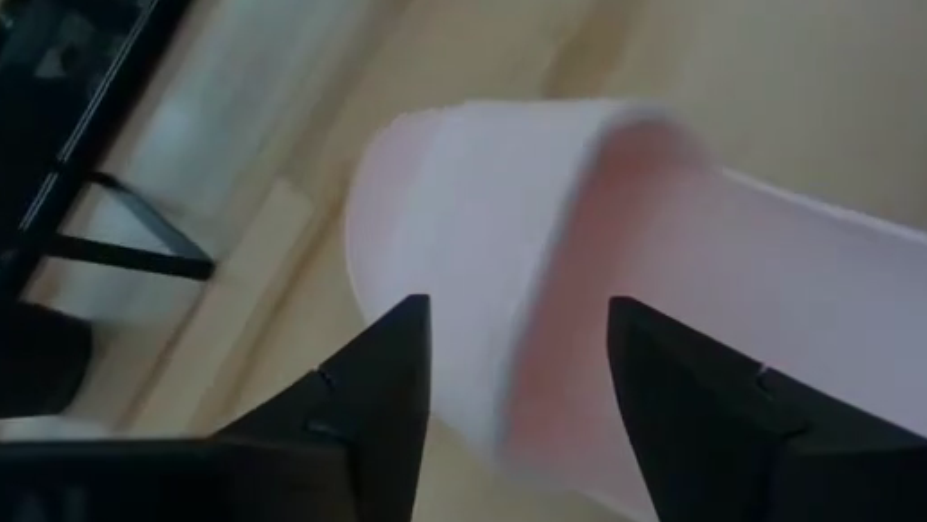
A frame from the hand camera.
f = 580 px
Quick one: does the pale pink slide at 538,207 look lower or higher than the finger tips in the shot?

In the shot, the pale pink slide at 538,207 appears higher than the finger tips.

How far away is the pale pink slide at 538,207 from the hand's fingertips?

About 41 millimeters straight-line.

